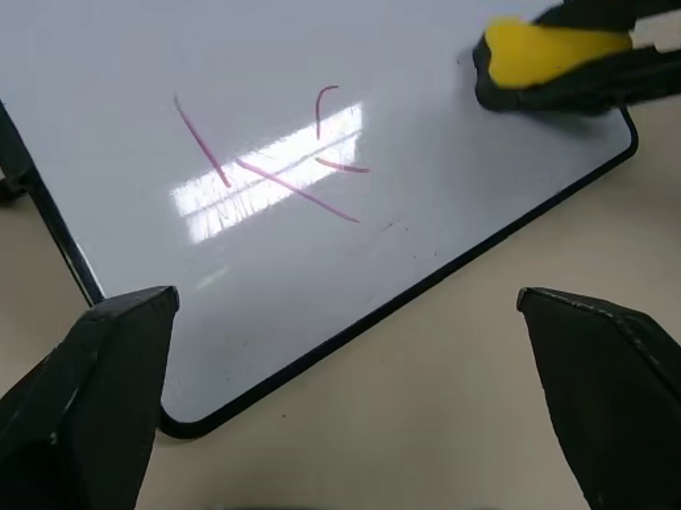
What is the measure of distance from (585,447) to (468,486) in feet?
0.292

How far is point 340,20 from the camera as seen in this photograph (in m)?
0.217

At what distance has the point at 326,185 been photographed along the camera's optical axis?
20.0 centimetres

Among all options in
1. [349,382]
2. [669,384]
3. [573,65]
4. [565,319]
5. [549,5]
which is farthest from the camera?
[549,5]

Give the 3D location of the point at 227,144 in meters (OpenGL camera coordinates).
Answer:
(-0.041, 0.040, -0.185)

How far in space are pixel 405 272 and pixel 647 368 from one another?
0.459 feet

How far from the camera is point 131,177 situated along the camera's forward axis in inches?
6.63

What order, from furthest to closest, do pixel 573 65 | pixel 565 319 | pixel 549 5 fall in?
1. pixel 549 5
2. pixel 573 65
3. pixel 565 319

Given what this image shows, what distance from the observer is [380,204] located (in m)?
0.210

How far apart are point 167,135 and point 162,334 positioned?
10.1 centimetres

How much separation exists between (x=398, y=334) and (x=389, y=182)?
2.41 inches

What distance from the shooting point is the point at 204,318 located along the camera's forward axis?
0.563 ft

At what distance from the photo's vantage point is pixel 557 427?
0.092 m

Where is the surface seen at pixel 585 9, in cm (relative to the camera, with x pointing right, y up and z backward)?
(10.6, 10.7, -23.2)

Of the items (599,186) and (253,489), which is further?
(599,186)

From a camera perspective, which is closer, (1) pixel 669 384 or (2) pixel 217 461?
(1) pixel 669 384

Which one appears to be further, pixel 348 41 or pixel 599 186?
pixel 599 186

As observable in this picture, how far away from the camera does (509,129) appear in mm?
248

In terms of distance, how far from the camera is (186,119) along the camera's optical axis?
7.08 inches

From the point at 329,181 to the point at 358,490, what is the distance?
4.34 inches

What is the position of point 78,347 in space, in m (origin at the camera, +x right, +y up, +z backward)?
(-0.035, -0.012, -0.068)

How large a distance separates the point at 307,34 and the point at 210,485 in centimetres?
17.0

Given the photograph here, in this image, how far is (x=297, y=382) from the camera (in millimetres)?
183
